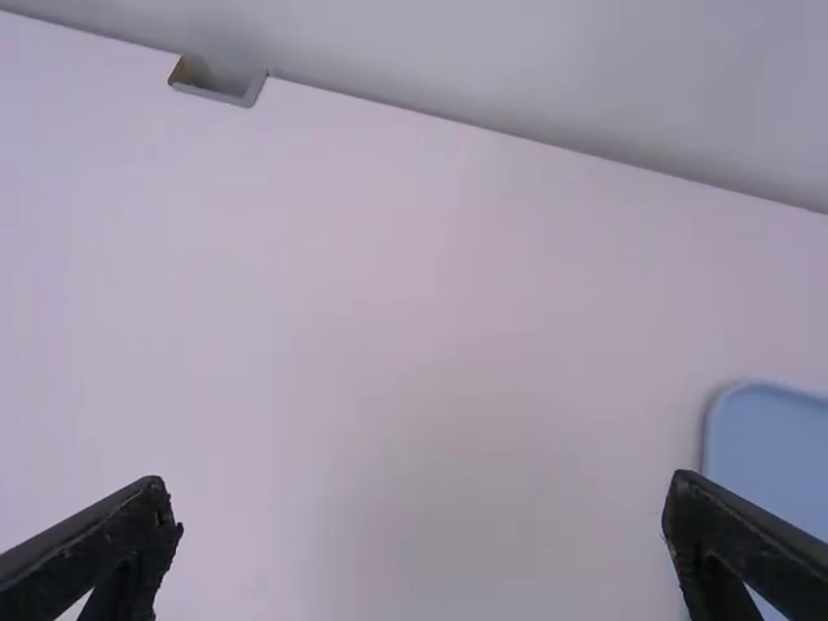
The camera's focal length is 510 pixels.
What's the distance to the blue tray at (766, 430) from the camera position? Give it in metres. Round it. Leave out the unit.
0.29
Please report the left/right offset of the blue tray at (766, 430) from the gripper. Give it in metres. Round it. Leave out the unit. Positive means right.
+0.20
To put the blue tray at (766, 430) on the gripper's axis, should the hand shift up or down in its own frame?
down
